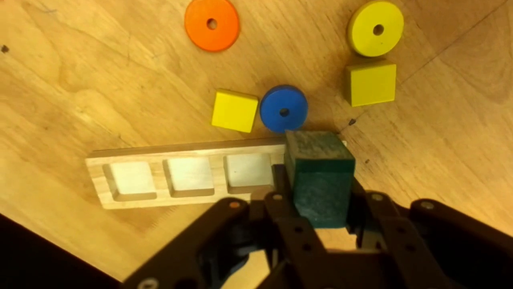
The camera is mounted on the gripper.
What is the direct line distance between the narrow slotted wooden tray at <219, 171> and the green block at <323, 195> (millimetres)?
approximately 128 millimetres
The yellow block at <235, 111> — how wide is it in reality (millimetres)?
approximately 32 millimetres
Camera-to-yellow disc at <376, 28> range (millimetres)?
approximately 208 millimetres
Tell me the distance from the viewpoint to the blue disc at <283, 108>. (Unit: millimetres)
approximately 234 millimetres
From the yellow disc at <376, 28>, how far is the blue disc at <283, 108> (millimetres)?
approximately 87 millimetres
